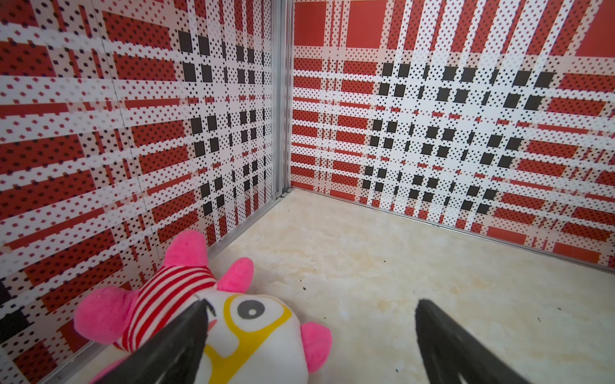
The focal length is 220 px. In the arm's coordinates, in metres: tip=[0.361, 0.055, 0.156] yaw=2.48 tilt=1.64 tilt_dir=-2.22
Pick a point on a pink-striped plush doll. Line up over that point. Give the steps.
Pink-striped plush doll: at (259, 348)
Going straight down, the gripper lands: below the image
Error right in the image ≈ -0.029 m
Error up in the image ≈ 0.029 m
Image right, in the arm's axes = (cos(yaw), sin(yaw)) = (cos(2.48), sin(2.48)) = (-0.789, 0.614)
Image up, in the arm's axes = (-sin(yaw), cos(yaw)) = (-0.614, -0.789)
Move = error right * image right + error up * image up = -0.029 * (-0.789, 0.614) + 0.029 * (-0.614, -0.789) = (0.005, -0.041) m
Goal = tip + move = (0.361, 0.055) + (0.005, -0.041) = (0.366, 0.014) m
Distance to move = sqrt(0.005^2 + (-0.041)^2) = 0.041 m
Already lined up (within 0.02 m)? 0.041 >= 0.02, so no
